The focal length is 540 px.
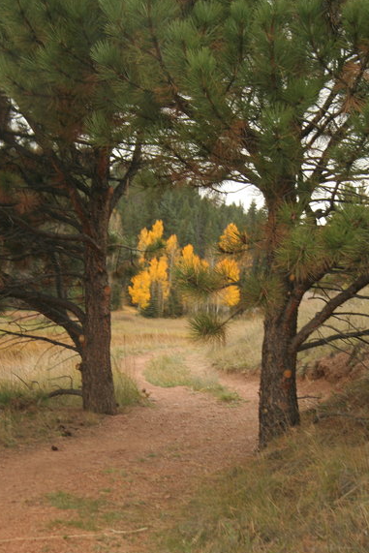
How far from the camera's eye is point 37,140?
6.31 meters

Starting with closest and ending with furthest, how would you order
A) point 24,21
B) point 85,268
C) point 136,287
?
point 24,21 < point 85,268 < point 136,287

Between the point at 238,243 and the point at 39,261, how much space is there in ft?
15.1

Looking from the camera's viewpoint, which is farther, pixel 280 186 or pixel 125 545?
pixel 280 186

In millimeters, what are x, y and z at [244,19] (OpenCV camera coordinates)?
(417, -1782, 3720)

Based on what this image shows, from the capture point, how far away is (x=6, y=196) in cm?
580

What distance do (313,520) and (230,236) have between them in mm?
2598

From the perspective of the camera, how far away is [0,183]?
568cm

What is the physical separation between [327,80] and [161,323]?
35212mm

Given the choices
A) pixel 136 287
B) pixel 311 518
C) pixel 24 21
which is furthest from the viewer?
pixel 136 287

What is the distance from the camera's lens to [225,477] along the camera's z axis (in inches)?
180

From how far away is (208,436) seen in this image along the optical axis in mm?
6987

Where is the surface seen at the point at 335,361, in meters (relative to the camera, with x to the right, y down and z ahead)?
(2.75, 1.55, 9.76)

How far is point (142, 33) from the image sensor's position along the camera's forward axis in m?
4.01

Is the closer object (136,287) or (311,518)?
(311,518)

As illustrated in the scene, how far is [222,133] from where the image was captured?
402 cm

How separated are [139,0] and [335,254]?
2.32 meters

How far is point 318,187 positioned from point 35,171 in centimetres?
425

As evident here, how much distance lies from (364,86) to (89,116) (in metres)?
2.57

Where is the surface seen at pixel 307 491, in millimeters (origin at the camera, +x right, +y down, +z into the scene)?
(765, 1337, 3331)

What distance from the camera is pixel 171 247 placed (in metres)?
43.2

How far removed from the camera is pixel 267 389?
16.5 ft

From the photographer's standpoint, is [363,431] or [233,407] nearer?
[363,431]
